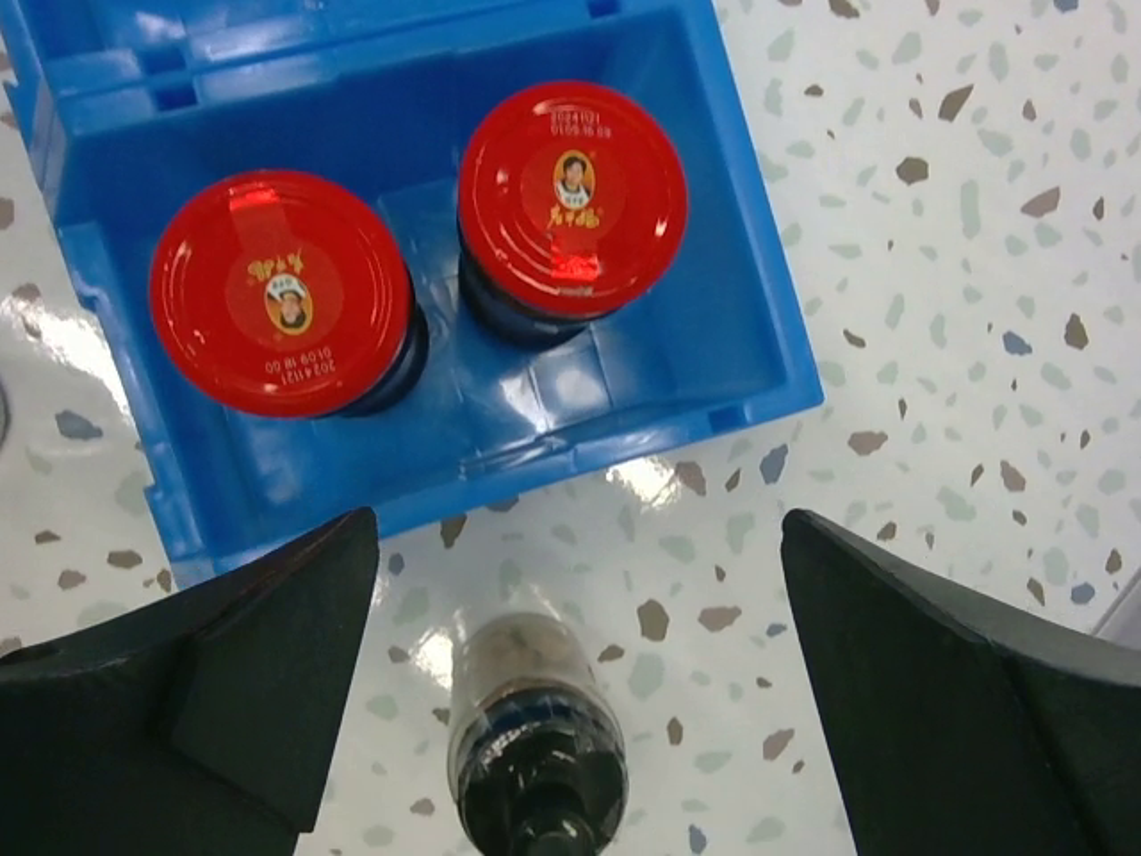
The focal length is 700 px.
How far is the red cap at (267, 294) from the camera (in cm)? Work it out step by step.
Real size ≈ 6.6 cm
Edge pixels: (150, 294), (410, 294)
Apparent size = 410 − 150 = 260 px
Distance = focal length × real size ÷ apparent size = 700 × 6.6 ÷ 260 = 17.8 cm
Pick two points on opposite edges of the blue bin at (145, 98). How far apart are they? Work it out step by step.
Real size ≈ 24.3 cm
Edge pixels: (81, 299), (741, 111)
Apparent size = √((741 − 81)² + (299 − 111)²) = 686 px
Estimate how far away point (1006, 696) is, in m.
0.07
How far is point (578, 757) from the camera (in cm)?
22.7
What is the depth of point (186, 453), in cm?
26.4
